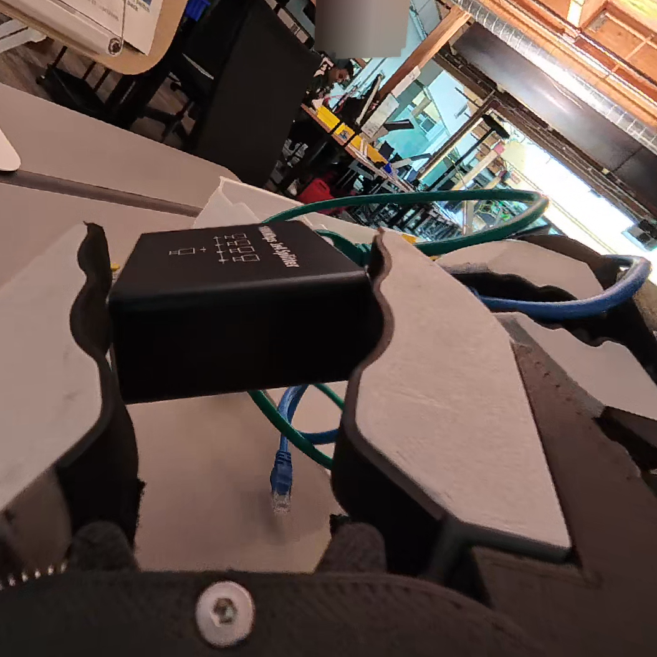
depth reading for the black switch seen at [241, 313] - 12 cm
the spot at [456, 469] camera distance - 7 cm
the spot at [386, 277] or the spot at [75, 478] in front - The spot at [75, 478]
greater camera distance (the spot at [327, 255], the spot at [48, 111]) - The spot at [48, 111]
